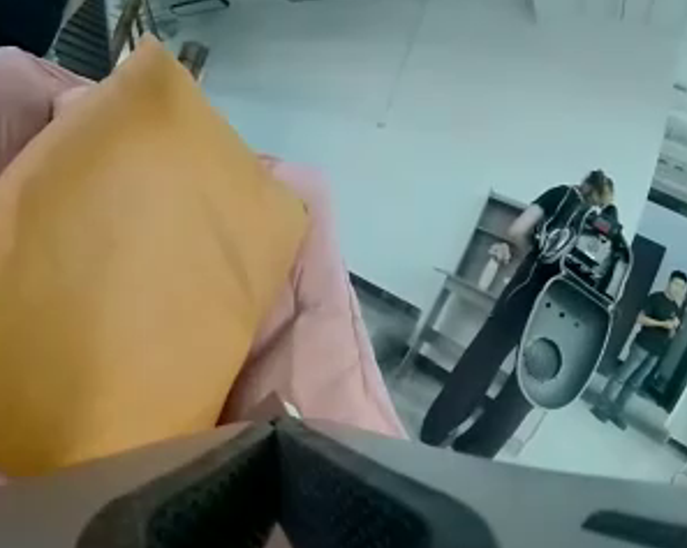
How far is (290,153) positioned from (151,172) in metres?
3.071

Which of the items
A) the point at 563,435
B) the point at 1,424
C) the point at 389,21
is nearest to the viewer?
the point at 1,424

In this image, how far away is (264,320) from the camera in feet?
1.559

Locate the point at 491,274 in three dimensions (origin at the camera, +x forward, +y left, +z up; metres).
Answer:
(2.176, -0.923, -0.006)

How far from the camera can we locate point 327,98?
2.988 meters

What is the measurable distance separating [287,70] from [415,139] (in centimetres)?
166.0

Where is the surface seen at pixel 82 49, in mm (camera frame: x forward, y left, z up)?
(2432, 2494, 2253)

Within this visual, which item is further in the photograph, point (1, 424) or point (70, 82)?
point (70, 82)

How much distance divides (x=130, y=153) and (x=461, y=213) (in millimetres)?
2380

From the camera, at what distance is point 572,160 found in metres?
2.073

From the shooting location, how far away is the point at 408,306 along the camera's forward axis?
2.569 metres

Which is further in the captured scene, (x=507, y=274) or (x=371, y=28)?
(x=371, y=28)

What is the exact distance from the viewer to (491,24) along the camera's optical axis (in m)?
2.292

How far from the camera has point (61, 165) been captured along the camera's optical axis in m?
0.225

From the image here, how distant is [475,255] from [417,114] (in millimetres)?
1186

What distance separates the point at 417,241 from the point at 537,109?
123.7 centimetres

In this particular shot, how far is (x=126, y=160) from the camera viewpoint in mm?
274

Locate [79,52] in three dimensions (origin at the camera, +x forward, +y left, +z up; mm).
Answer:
(2390, 2477, 2193)

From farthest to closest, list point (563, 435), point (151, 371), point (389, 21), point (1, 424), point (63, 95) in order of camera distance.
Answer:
point (389, 21) > point (563, 435) > point (63, 95) > point (151, 371) > point (1, 424)

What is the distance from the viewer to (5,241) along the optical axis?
0.185 meters

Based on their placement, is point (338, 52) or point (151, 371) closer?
point (151, 371)

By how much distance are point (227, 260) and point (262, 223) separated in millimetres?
81

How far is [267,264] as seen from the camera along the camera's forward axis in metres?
0.431
